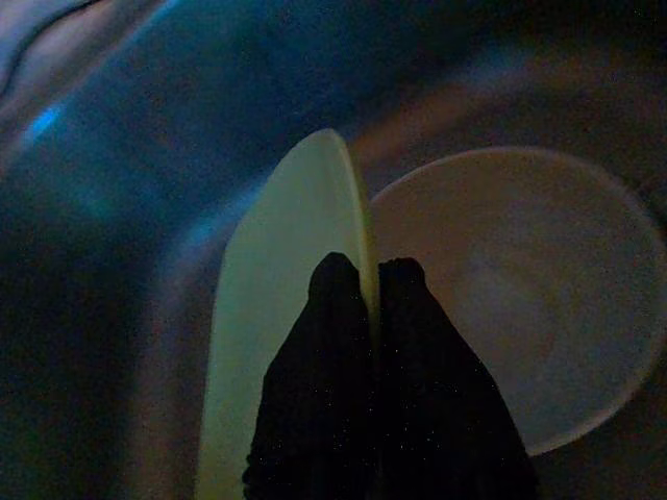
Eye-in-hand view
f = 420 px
Question: Checking: how far is point <141, 38> from my camera right now? Answer in a sentence.
Answer: It's about 10.5 inches away.

Question: Checking: how far is point <249, 107> from my camera right now? Answer in a sentence.
Answer: It's about 12.1 inches away.

Question: Checking: how far is point <146, 385> from my camera right now? Answer in a sentence.
Answer: It's about 13.1 inches away.

Question: Checking: how far is point <293, 105> from my camera right now? Answer in a sentence.
Answer: It's about 12.3 inches away.

Question: Checking: how far is point <159, 310> from my camera right now? Answer in a sentence.
Answer: It's about 14.2 inches away.

Question: Checking: how far is point <400, 328> from my camera right now? Answer in a sentence.
Answer: It's about 2.8 inches away.

Question: Point <141, 38> from point <293, 105>, distance? Answer in a sentence.
Answer: I get 4.3 inches.

Question: In this picture, how far from the camera is point <371, 118>? Answer in a sentence.
Answer: Its depth is about 12.7 inches.

